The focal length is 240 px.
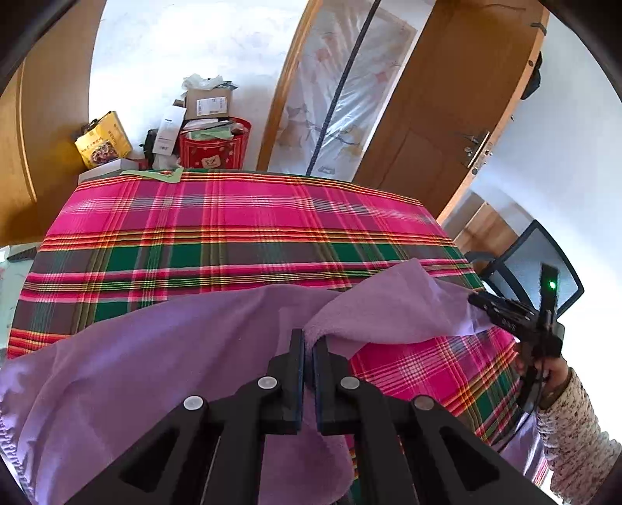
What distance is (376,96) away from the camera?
49.90 inches

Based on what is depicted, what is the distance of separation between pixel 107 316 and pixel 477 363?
44.9 centimetres

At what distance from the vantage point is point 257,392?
7.1 cm

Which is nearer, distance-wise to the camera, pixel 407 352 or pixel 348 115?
pixel 407 352

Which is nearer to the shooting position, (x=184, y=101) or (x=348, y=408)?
(x=348, y=408)

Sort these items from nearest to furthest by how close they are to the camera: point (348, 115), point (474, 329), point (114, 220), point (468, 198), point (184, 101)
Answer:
point (114, 220), point (474, 329), point (184, 101), point (468, 198), point (348, 115)

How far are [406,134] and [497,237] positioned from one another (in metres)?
0.776

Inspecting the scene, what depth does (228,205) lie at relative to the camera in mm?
309

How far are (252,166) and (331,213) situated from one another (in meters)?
1.000

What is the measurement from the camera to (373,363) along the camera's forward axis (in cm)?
22.0

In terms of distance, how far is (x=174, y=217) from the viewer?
0.265 m

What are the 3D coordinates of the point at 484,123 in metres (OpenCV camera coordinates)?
(0.646, -0.548, 0.562)

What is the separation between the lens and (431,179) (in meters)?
0.917

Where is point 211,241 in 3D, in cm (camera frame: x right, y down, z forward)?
(-11.3, -3.6, 26.0)

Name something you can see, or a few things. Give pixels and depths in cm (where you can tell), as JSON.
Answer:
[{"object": "plastic-covered doorway", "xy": [342, 89], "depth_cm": 118.4}, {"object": "wooden door", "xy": [447, 117], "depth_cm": 78.2}, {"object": "speckled sleeve", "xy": [572, 427]}, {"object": "red basket", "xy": [210, 148], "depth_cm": 77.1}, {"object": "purple cloth", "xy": [175, 350], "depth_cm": 14.8}]

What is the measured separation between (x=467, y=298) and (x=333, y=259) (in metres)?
0.218

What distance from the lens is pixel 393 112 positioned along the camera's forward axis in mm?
1274

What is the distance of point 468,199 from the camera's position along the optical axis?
1074mm
